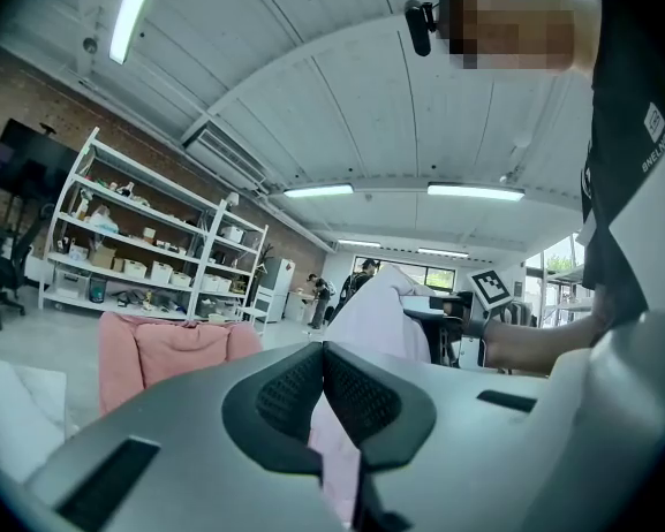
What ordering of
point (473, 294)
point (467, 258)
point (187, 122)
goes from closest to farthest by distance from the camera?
point (473, 294) < point (187, 122) < point (467, 258)

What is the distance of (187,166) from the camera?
2.332m

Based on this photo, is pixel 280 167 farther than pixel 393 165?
Yes

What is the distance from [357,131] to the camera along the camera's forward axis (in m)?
1.904

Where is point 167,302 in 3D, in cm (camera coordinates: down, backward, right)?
(65.1, -226.6, -283.1)

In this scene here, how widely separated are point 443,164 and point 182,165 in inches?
169.11

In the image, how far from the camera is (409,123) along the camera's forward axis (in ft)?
5.228

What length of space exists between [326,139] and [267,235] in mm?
3019

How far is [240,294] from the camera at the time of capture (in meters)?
3.239

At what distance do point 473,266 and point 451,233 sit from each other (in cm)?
240.3

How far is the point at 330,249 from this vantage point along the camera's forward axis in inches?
234.94

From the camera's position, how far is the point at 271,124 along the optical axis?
197.2 centimetres

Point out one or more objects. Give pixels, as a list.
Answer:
- cloth (375, 311)

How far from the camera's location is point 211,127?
1.847m

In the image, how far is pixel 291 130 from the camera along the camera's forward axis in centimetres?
205.2

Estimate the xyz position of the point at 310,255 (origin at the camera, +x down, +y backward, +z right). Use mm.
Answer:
(-406, -6396, -809)

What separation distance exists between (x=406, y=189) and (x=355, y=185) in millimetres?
861

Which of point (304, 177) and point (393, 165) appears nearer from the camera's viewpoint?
point (393, 165)
